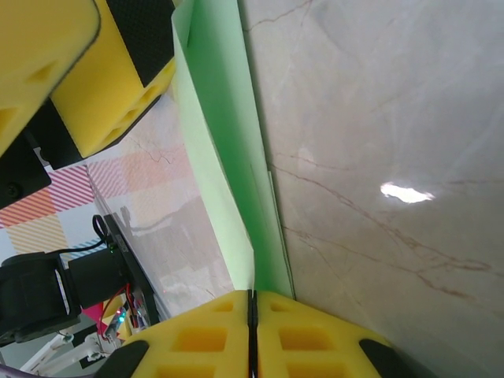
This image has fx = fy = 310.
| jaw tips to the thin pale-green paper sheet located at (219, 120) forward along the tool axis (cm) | 2.3 |
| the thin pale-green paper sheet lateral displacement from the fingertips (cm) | 1.0 left |
